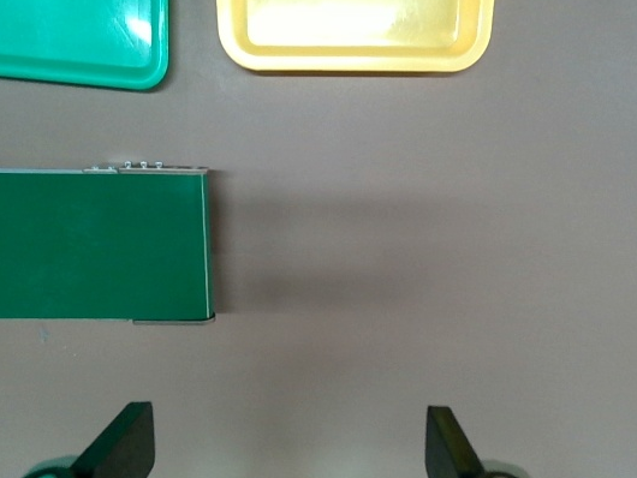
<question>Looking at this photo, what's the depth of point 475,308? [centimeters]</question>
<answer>Roughly 55.8 centimeters</answer>
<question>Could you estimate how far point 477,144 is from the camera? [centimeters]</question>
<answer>Roughly 50.6 centimeters</answer>
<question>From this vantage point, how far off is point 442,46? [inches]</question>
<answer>Roughly 18.8 inches</answer>
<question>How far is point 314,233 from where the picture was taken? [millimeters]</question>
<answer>Roughly 528 millimeters</answer>
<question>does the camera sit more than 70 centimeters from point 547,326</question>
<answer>No</answer>
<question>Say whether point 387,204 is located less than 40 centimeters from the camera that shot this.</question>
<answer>No</answer>
